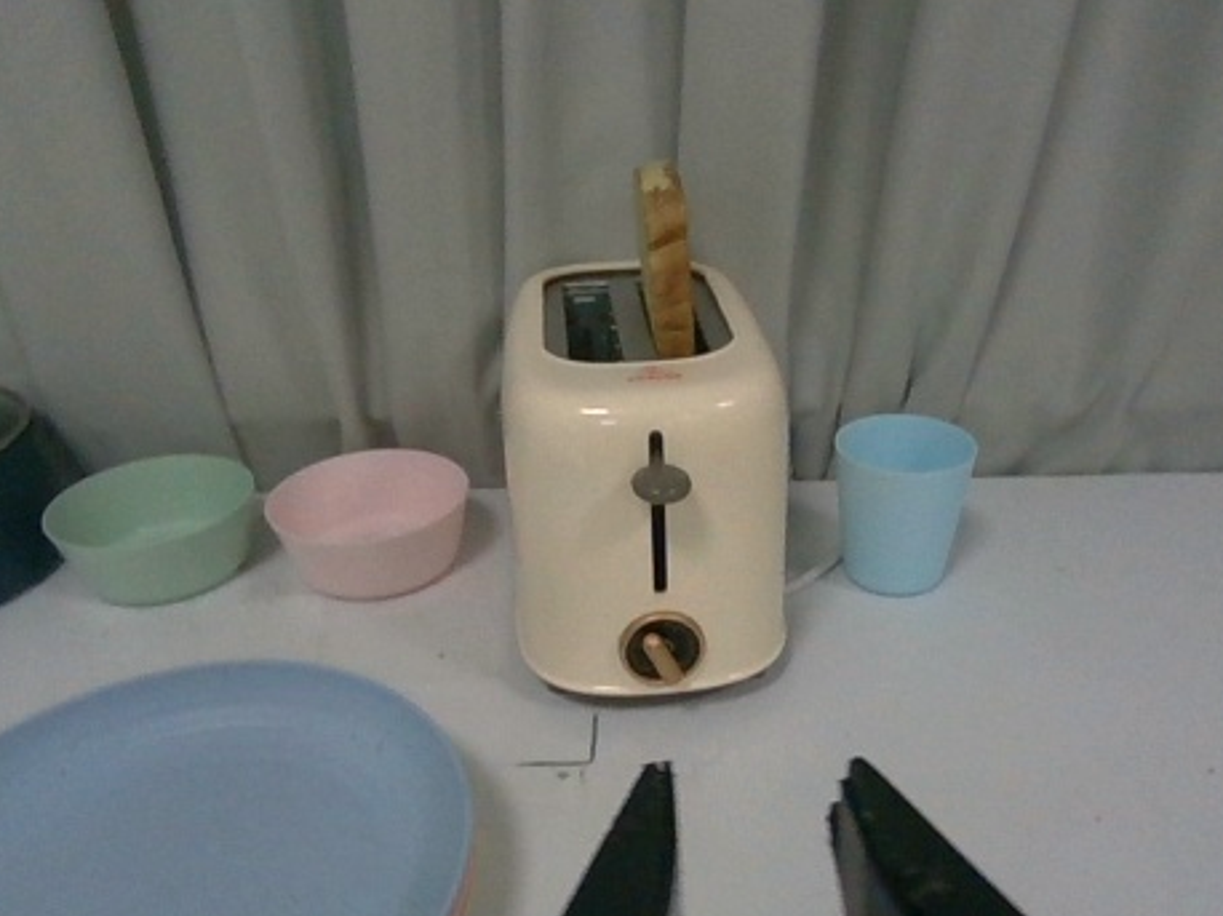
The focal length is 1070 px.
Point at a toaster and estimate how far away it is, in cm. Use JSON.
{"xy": [642, 458], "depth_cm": 45.1}
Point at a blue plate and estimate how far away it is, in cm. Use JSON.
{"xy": [150, 906], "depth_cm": 41.2}
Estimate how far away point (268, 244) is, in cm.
63.0
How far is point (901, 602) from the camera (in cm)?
60.0
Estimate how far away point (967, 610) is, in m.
0.590
